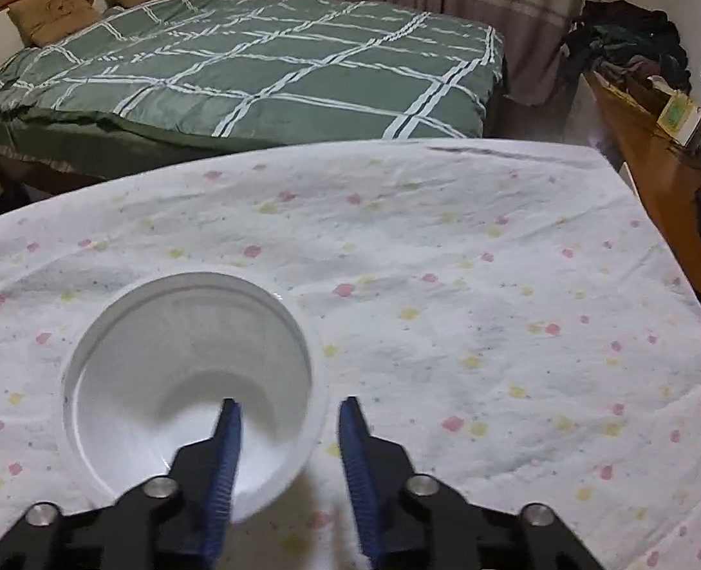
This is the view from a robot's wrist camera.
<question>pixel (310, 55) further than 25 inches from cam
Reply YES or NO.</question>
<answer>YES</answer>
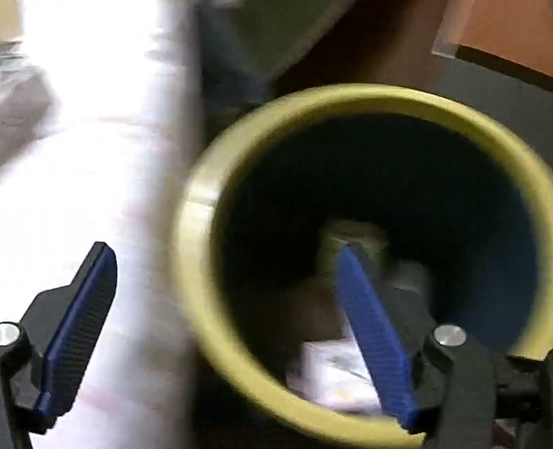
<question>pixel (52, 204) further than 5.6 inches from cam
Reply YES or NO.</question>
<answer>YES</answer>
